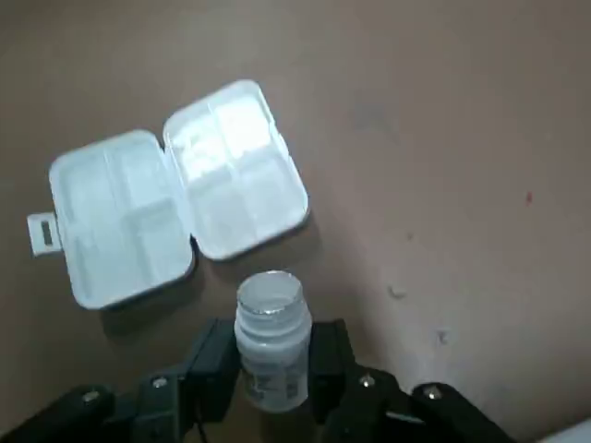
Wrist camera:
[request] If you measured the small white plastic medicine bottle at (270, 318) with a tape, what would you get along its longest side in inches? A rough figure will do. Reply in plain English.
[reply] Approximately 2 inches.
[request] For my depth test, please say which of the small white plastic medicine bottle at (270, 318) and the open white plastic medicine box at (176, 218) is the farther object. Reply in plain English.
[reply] The more distant is the open white plastic medicine box.
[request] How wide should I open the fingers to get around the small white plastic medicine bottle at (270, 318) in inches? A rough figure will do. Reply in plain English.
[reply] About 1 inch.
